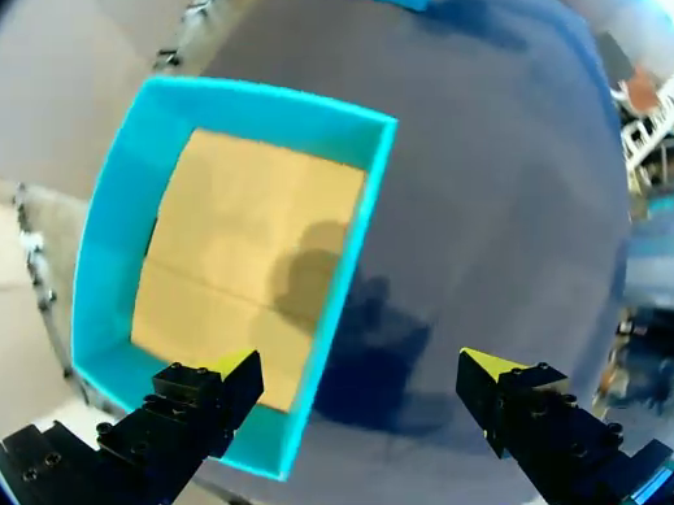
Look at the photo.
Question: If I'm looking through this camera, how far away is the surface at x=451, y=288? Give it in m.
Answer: Maybe 0.360 m.

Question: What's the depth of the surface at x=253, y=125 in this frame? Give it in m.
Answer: Depth: 0.307 m.

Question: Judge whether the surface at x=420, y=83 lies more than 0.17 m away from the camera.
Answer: Yes

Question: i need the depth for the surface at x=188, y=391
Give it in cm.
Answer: The camera is 6.6 cm from the surface at x=188, y=391.

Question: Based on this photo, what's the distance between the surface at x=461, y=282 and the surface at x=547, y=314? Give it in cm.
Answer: 19.3 cm or so.

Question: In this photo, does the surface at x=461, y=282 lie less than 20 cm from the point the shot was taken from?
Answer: No

